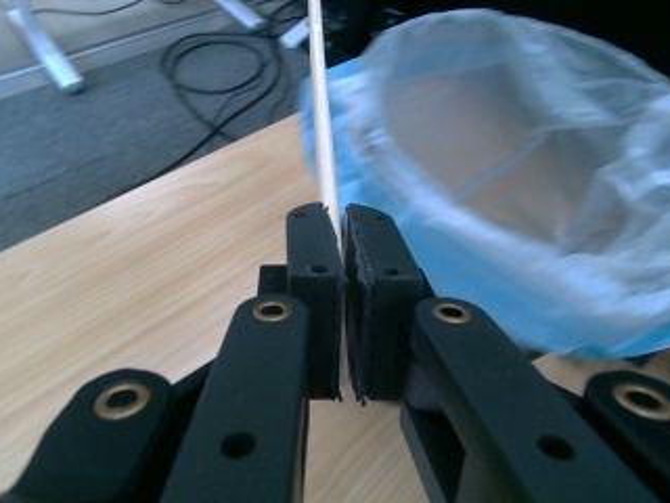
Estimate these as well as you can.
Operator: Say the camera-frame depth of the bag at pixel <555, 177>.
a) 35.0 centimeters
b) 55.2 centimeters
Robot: a) 35.0 centimeters
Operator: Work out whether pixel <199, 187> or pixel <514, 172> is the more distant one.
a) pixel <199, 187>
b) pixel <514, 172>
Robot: a) pixel <199, 187>
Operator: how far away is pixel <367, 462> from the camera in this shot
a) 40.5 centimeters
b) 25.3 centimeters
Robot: a) 40.5 centimeters
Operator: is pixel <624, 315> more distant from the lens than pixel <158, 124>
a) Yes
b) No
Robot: b) No
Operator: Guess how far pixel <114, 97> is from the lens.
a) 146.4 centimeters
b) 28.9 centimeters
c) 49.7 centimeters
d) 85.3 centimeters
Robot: a) 146.4 centimeters
